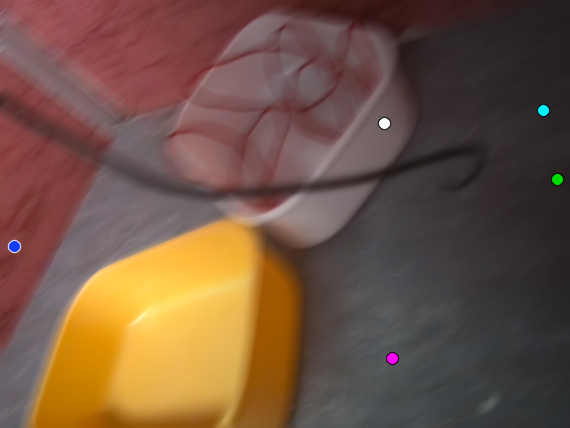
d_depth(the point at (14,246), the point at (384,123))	409 mm.
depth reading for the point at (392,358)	284 mm.
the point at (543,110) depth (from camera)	300 mm.
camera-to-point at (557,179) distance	271 mm.
